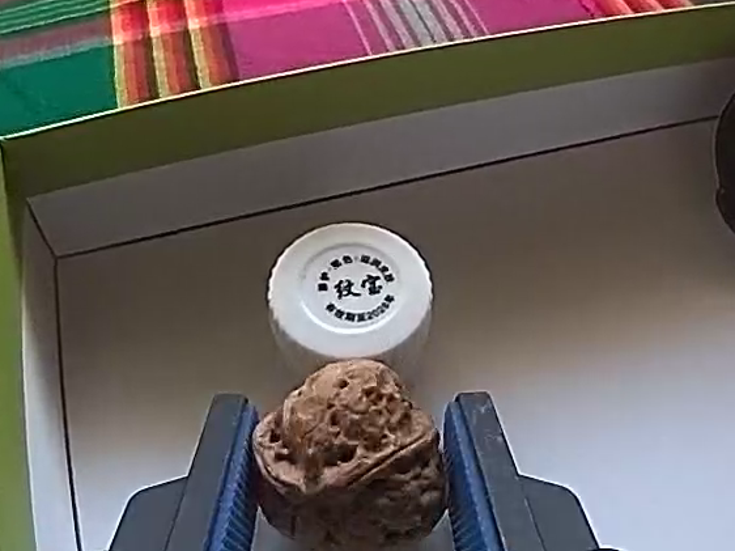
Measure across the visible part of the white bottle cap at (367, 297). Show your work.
Real size ≈ 2.7 cm
Opposite edges: (266, 294), (432, 299)
Apparent size = √((432 - 266)² + (299 - 294)²) = 166 px
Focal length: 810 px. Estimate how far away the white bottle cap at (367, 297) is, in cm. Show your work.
Depth = focal length × real size / apparent size = 810 × 2.7 / 166 = 13.2 cm
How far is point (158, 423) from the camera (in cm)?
13.4
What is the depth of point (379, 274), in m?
0.132
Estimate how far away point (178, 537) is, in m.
0.083
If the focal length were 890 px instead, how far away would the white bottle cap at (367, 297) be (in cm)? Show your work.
Depth = focal length × real size / apparent size = 890 × 2.7 / 166 = 14.5 cm
